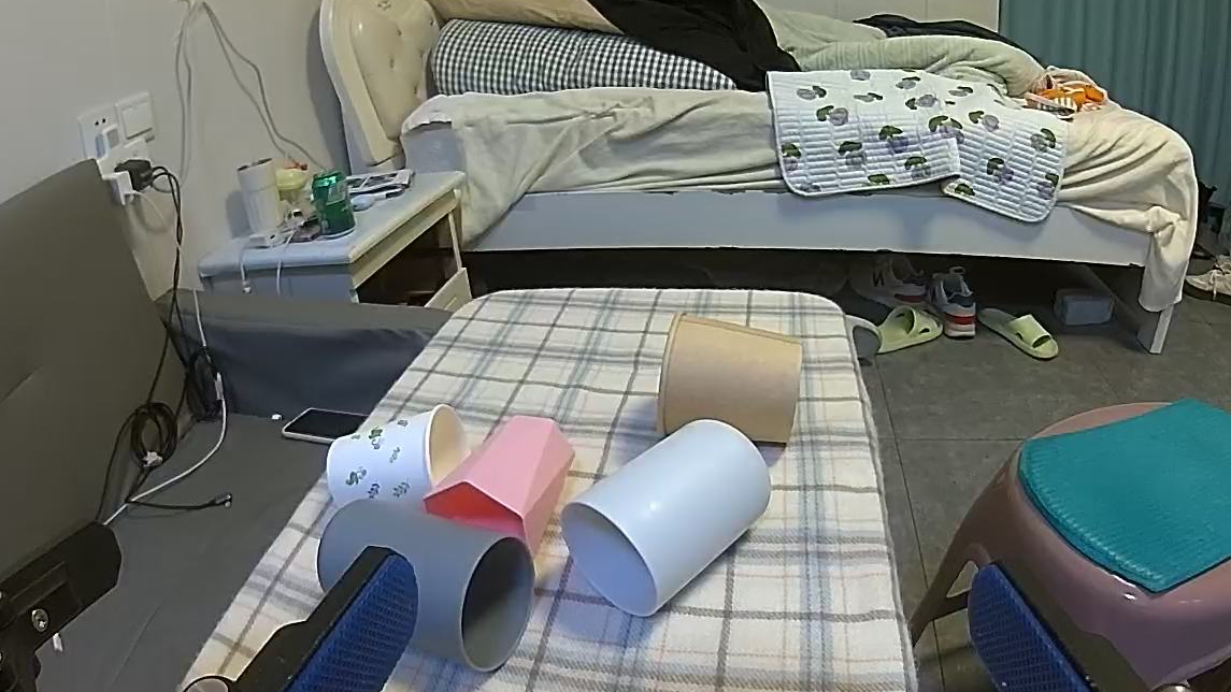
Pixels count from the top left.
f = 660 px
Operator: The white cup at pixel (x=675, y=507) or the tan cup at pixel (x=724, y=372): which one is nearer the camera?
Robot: The white cup.
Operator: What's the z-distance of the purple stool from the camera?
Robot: ~35.6 centimeters.
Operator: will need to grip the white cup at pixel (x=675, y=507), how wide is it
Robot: ~6.7 centimeters.
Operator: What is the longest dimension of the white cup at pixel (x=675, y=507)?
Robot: ~11.6 centimeters.
